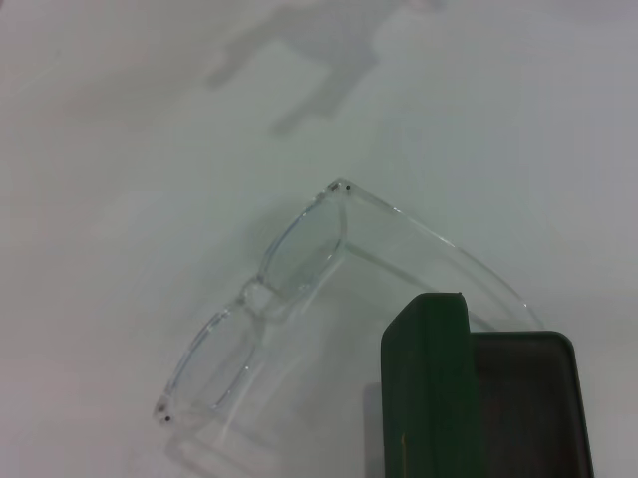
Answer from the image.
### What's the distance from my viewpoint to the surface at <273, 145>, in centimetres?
45.5 cm

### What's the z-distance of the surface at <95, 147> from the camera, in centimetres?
49.0 cm

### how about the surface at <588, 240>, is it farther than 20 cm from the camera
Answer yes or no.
yes

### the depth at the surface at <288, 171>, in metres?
0.441 m

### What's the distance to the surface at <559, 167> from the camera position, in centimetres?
41.7 cm

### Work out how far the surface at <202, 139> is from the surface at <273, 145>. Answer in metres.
0.059 m

